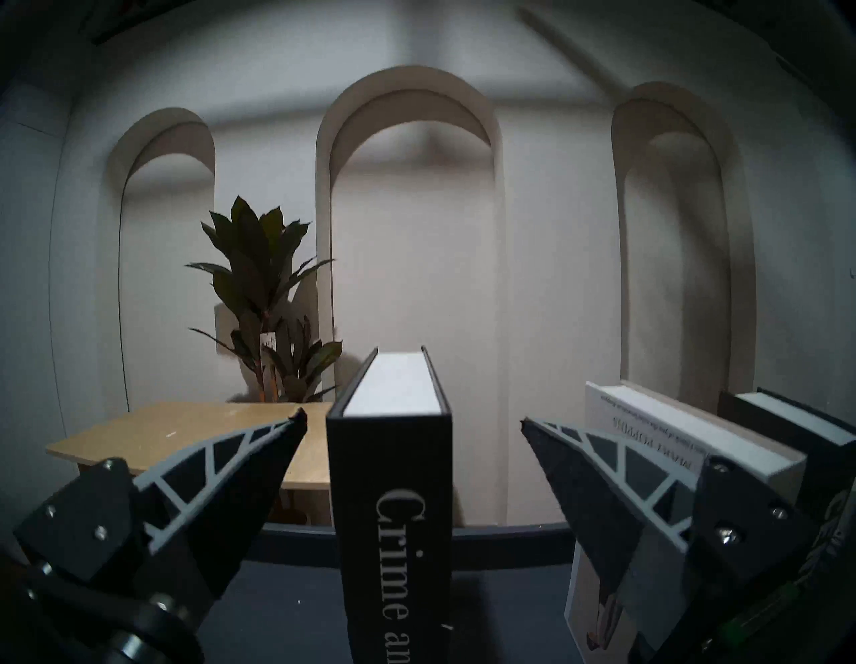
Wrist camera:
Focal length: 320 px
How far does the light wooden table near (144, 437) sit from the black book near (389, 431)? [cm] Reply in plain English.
Estimated: 118.0 centimeters.
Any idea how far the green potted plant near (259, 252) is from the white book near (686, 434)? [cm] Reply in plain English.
Approximately 124.6 centimeters.
